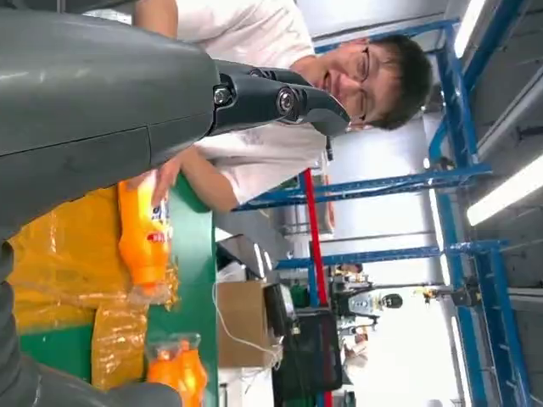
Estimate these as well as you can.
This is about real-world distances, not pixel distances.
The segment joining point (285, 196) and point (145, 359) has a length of 220.7 cm.
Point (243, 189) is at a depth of 88.8 cm.
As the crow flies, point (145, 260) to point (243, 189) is 40.1 cm.
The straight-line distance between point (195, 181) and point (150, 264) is 31.4 cm.
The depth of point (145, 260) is 52.2 cm.
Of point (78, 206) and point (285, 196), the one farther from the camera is point (285, 196).
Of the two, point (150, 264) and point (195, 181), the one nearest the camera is point (150, 264).
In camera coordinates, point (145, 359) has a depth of 56.6 cm.
